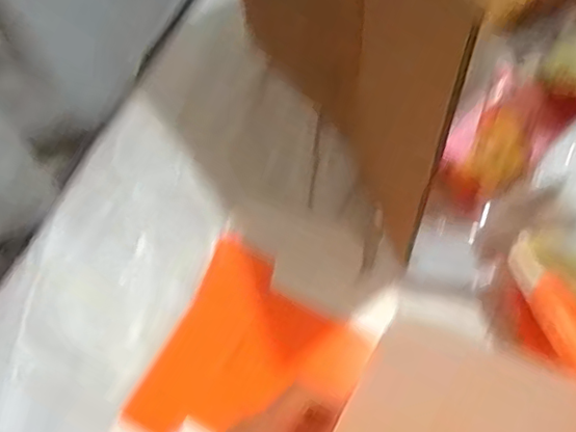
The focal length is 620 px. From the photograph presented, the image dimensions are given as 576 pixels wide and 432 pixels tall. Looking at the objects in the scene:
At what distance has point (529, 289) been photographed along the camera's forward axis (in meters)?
0.463

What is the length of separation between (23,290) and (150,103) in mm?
220

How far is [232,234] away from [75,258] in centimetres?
14.1

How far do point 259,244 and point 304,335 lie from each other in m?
0.092

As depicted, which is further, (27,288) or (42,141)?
(42,141)

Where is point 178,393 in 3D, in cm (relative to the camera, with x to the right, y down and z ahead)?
(-8.4, 13.6, 48.2)

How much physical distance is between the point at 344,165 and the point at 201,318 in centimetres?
19.4

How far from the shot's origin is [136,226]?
1.874ft

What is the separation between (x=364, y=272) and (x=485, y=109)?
165mm

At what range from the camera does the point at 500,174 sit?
0.494m

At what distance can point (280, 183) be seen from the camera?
22.92 inches

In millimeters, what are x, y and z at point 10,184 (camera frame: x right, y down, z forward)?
(-518, -59, 1173)

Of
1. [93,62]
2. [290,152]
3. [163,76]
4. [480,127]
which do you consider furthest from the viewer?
[93,62]

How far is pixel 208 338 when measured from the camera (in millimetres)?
500

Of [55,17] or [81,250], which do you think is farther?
[55,17]

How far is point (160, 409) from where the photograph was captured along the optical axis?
0.478 metres

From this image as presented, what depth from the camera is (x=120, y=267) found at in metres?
0.551

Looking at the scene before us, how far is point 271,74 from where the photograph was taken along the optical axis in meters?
0.634

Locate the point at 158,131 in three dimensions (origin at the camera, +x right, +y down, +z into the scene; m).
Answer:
(-0.128, -0.084, 0.619)

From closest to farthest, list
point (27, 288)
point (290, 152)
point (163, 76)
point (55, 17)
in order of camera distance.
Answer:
point (27, 288)
point (290, 152)
point (163, 76)
point (55, 17)

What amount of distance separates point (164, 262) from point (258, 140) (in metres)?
0.150

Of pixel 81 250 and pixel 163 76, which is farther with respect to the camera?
pixel 163 76

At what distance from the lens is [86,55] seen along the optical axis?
130.9 cm
